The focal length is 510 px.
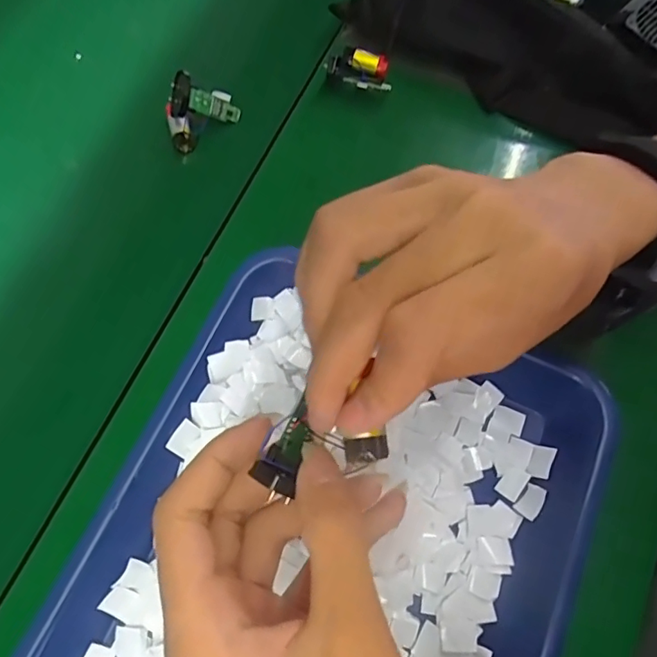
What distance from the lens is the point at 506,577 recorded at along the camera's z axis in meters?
0.293

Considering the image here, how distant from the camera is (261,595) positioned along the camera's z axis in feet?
0.602

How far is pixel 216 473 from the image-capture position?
17.8cm

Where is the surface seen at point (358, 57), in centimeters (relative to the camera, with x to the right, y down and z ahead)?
(2.4, -22.0, 41.7)

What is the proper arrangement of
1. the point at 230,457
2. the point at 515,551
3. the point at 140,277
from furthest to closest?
the point at 140,277
the point at 515,551
the point at 230,457

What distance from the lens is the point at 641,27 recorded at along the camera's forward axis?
1.214 ft

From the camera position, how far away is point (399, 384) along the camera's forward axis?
0.489 feet

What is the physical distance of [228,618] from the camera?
0.149 m

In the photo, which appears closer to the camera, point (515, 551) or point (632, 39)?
point (515, 551)

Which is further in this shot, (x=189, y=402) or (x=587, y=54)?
(x=587, y=54)

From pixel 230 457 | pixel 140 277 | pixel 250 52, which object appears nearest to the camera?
pixel 230 457

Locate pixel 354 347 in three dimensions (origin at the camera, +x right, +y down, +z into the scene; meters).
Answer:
(0.008, 0.006, 0.156)

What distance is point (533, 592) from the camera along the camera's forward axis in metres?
0.284

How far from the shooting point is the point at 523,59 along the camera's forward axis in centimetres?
39.1

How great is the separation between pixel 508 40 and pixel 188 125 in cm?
25.0

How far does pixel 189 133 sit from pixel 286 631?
14.26 inches

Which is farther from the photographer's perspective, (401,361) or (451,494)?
(451,494)

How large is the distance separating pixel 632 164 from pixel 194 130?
12.41 inches

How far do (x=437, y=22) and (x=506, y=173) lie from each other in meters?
0.127

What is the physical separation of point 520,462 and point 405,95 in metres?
0.295

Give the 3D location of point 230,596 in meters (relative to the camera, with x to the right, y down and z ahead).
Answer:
(-0.030, 0.083, 0.156)

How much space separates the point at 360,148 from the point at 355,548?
33.8cm

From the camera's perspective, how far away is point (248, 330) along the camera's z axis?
0.336 meters
